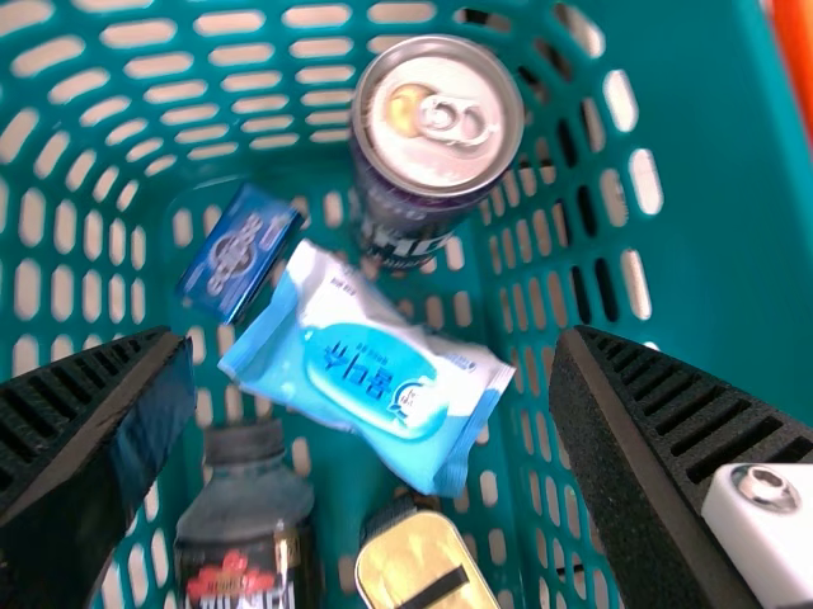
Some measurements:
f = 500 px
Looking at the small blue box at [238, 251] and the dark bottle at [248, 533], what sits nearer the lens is the dark bottle.
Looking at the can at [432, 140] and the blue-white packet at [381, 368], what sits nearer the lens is the can.
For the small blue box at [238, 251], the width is 0.039 m.
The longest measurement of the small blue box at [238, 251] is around 0.076 m.
